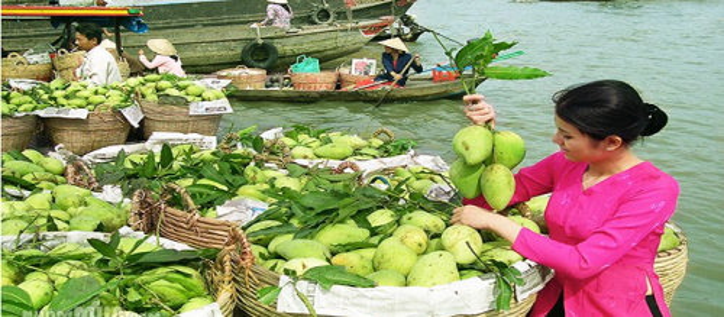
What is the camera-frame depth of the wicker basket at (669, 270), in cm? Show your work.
Edges: (672, 223), (668, 306)
Real size across the line of sight: about 29.3 cm
Apparent size = sqrt((672 - 668)^2 + (306 - 223)^2) = 83 px
Focal length: about 650 px
Depth = focal length * real size / apparent size = 650 * 29.3 / 83 = 229.5 cm
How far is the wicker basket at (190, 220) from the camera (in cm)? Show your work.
Edges: (132, 196), (236, 228)
Real size across the line of sight: about 39.8 cm
Apparent size = sqrt((236 - 132)^2 + (228 - 196)^2) = 109 px
Depth = focal length * real size / apparent size = 650 * 39.8 / 109 = 237.3 cm
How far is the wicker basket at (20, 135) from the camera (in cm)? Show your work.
Edges: (1, 128), (38, 128)
Real size across the line of sight: about 23.0 cm
Apparent size = 38 - 1 = 37 px
Depth = focal length * real size / apparent size = 650 * 23.0 / 37 = 404.1 cm
